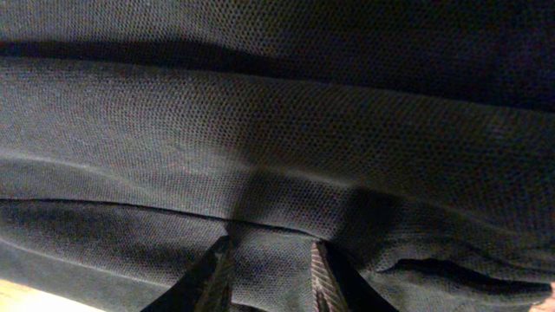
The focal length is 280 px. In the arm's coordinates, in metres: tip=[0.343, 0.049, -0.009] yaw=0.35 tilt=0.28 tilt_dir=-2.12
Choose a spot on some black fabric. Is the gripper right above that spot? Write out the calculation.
Black fabric: pixel (315, 121)
Spot straight below the gripper: (274, 257)
Offset right in the picture: about 0.010 m
Offset up in the picture: about 0.053 m
Picture right, in the arm's axes = (cos(yaw), sin(yaw)) = (cos(0.35), sin(0.35)) = (0.939, 0.343)
Picture up, in the arm's axes = (-sin(yaw), cos(yaw)) = (-0.343, 0.939)
Move = offset right * picture right + offset up * picture up = 0.010 * (0.939, 0.343) + 0.053 * (-0.343, 0.939) = (-0.009, 0.053) m
New position = tip + move = (0.343, 0.049) + (-0.009, 0.053) = (0.334, 0.102) m
Distance to move = sqrt((-0.009)^2 + 0.053^2) = 0.054 m
Lined up (within 0.02 m)? 0.054 >= 0.02, so no
